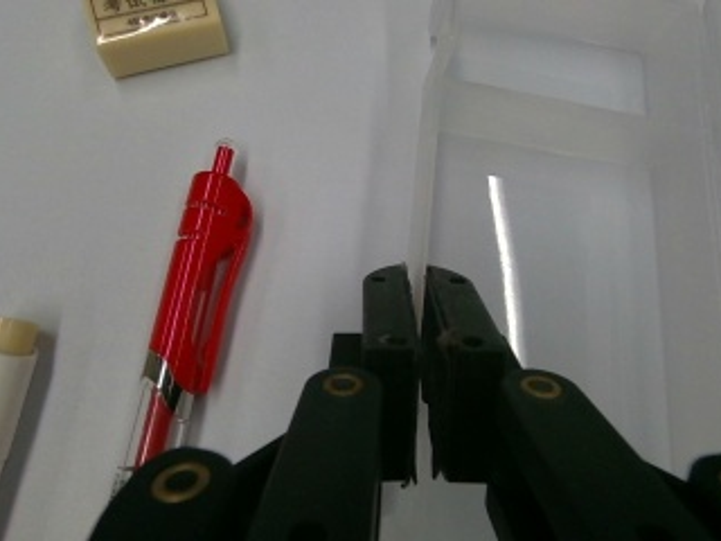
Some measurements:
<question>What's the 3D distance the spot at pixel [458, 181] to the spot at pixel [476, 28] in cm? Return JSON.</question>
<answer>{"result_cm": 5.3}</answer>
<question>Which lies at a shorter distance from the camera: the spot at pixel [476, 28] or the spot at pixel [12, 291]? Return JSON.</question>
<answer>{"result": "spot at pixel [12, 291]"}</answer>
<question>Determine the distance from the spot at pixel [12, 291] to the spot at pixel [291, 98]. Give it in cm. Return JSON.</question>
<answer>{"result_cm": 8.4}</answer>
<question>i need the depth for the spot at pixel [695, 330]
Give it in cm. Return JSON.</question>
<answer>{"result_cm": 12.2}</answer>
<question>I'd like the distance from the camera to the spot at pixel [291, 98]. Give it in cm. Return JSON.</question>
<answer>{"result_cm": 13.4}</answer>
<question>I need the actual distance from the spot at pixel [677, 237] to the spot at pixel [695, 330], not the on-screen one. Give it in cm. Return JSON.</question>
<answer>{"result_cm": 2.5}</answer>
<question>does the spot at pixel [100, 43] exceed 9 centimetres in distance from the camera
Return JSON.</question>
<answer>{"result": true}</answer>
